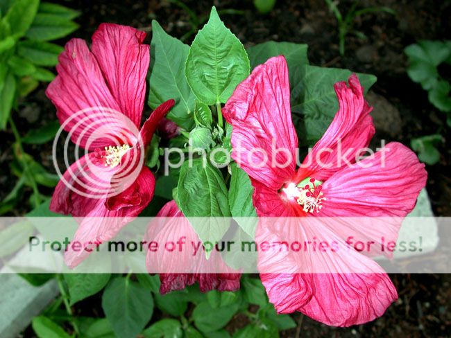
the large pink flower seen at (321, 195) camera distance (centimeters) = 55.8
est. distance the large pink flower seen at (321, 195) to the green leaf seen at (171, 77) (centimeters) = 14.8
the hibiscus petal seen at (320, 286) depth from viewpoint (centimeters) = 52.5
